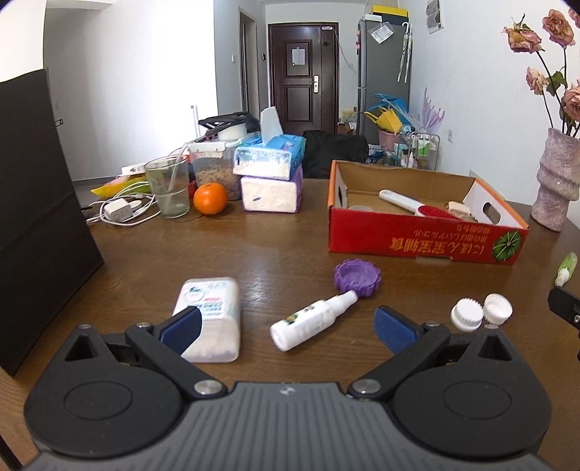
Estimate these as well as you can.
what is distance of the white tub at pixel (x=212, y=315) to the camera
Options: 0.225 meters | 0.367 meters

0.225 meters

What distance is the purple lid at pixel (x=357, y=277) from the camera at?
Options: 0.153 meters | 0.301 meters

0.301 meters

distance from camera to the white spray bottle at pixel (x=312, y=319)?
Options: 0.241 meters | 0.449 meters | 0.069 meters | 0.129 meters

0.241 meters

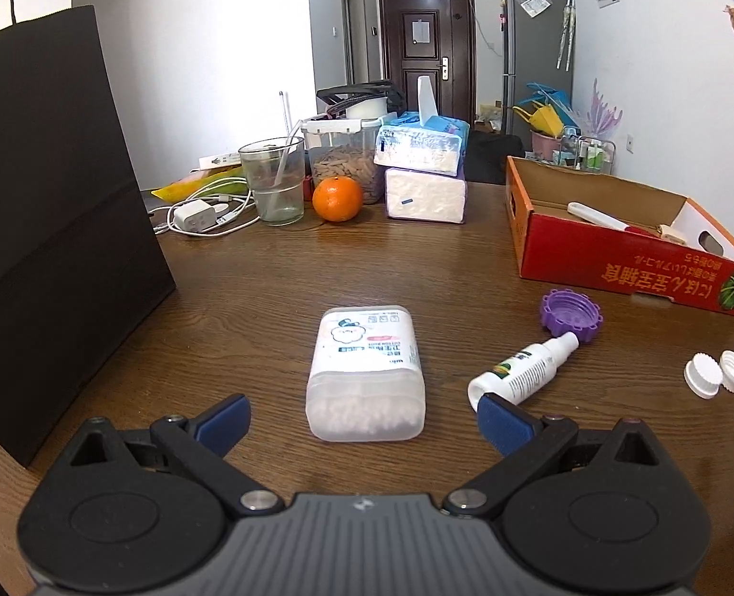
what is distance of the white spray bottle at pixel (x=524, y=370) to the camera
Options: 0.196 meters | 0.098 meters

0.196 meters

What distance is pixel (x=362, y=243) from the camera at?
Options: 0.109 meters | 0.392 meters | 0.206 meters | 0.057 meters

0.392 meters

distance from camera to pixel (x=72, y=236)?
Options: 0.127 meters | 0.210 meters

0.210 meters

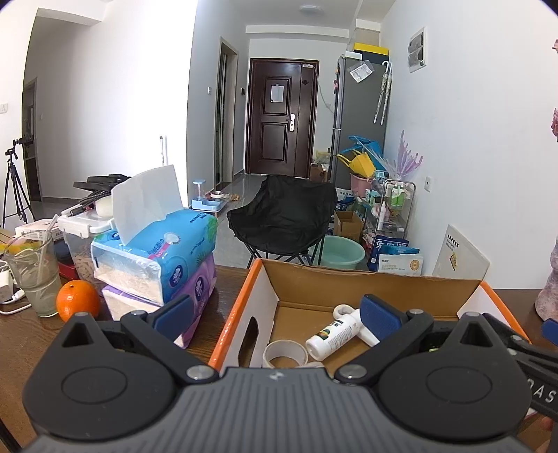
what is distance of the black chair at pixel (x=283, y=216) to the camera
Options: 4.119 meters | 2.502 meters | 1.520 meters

1.520 meters

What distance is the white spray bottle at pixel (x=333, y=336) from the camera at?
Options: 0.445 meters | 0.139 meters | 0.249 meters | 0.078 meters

0.249 meters

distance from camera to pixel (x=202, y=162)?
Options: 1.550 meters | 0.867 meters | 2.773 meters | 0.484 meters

2.773 meters

